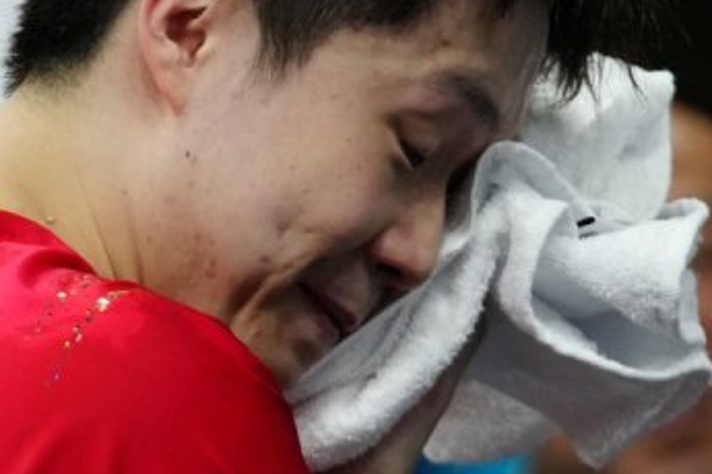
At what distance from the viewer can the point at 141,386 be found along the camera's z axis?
2538mm

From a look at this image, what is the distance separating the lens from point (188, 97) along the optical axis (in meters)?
2.93

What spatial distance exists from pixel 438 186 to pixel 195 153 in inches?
8.0

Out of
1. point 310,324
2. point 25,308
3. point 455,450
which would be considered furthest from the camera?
point 455,450

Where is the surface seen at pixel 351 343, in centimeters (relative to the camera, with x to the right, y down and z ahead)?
(0, 7, 324)

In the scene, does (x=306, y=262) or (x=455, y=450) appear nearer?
(x=306, y=262)

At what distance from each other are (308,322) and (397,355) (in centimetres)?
18

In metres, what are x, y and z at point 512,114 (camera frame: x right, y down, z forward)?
(0.10, -0.08, 3.10)

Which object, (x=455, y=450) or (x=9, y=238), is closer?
(x=9, y=238)

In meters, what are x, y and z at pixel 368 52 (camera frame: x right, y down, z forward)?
(0.01, -0.11, 2.91)

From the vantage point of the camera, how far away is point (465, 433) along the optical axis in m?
3.67

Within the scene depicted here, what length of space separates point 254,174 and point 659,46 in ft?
2.82

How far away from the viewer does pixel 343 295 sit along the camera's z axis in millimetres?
3044

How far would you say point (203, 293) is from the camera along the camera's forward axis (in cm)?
298

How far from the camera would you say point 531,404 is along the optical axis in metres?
3.53

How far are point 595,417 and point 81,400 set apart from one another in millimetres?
1018

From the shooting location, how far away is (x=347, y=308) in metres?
3.06

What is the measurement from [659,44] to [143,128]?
80 cm

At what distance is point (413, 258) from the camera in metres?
3.02

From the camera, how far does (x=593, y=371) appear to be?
3362 millimetres

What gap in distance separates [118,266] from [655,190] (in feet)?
2.17

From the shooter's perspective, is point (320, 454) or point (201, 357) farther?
point (320, 454)

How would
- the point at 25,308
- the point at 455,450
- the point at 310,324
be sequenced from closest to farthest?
the point at 25,308 < the point at 310,324 < the point at 455,450
